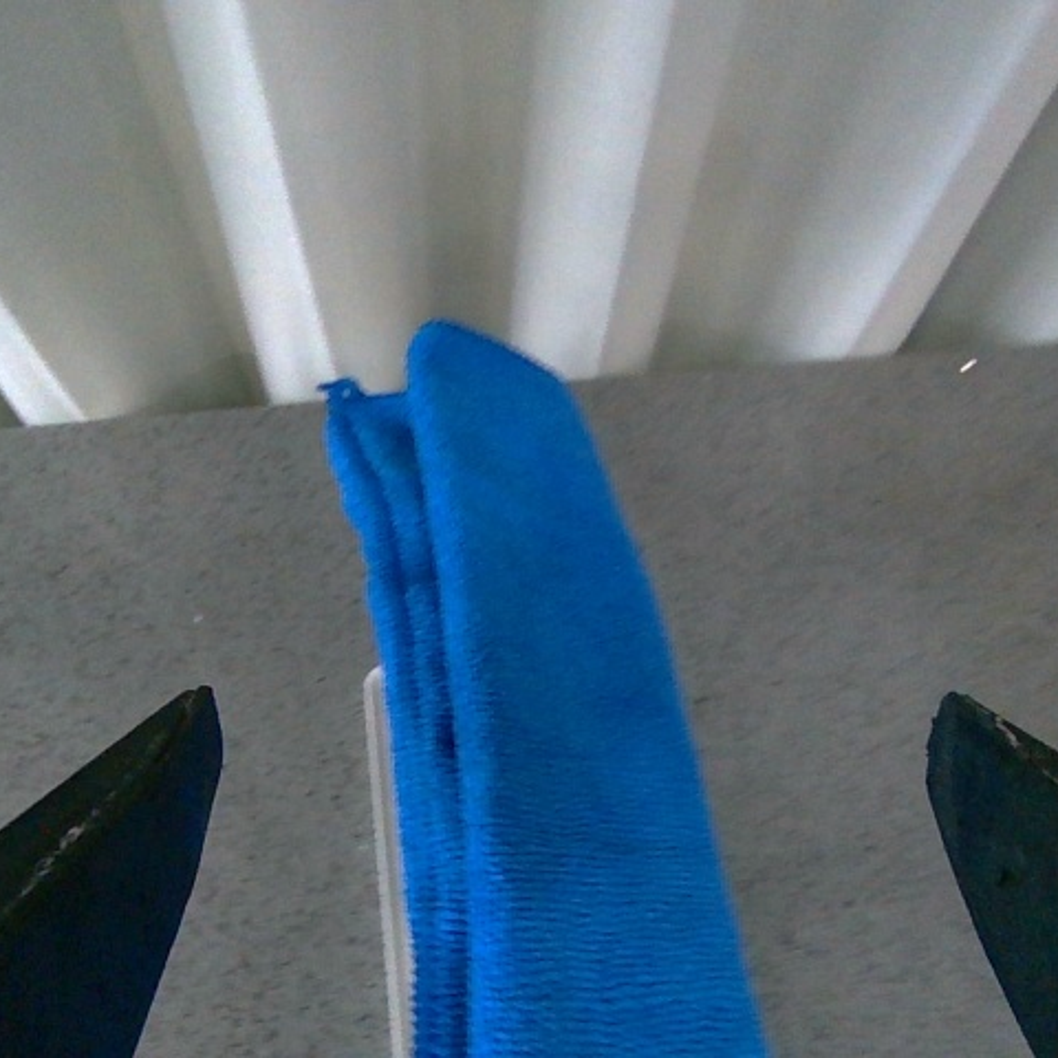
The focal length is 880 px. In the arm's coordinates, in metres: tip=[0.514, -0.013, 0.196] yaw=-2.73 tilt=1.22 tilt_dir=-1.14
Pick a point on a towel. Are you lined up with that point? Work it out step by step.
Towel: at (569, 915)
Spot straight below the gripper: (531, 981)
Gap right in the picture ≈ 0.010 m
Gap up in the picture ≈ 0.016 m
Picture right, in the arm's axes = (cos(yaw), sin(yaw)) = (cos(-2.73), sin(-2.73)) = (-0.916, -0.400)
Picture up, in the arm's axes = (-sin(yaw), cos(yaw)) = (0.400, -0.916)
Move = gap right * picture right + gap up * picture up = 0.010 * (-0.916, -0.400) + 0.016 * (0.400, -0.916) = (-0.003, -0.019) m
New position = tip + move = (0.514, -0.013) + (-0.003, -0.019) = (0.511, -0.032) m
Length of the move = sqrt((-0.003)^2 + (-0.019)^2) = 0.019 m
Lined up (within 0.02 m)? 0.019 < 0.02, so yes
